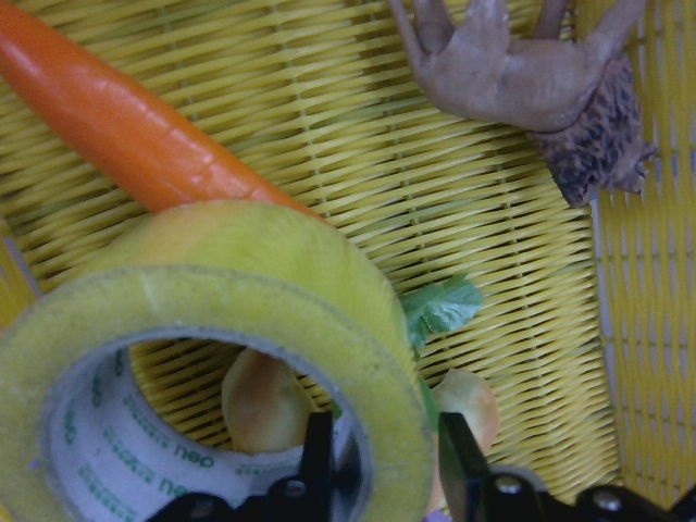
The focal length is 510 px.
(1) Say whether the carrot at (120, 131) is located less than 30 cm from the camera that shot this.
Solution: yep
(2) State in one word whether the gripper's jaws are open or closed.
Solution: Open
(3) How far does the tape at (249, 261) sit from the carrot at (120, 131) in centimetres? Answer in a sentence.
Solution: The estimated distance from the tape at (249, 261) to the carrot at (120, 131) is 6.5 cm.
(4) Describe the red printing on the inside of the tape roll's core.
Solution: The printing inside the tape roll's core is green, not red.
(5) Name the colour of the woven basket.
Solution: The woven basket is yellow.
